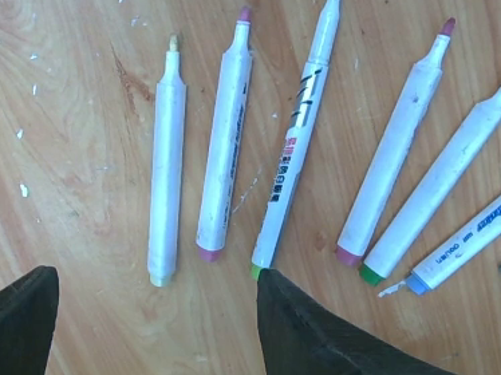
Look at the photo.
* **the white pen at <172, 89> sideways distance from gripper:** 0.4 cm right
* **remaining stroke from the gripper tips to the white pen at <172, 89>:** 10.2 cm
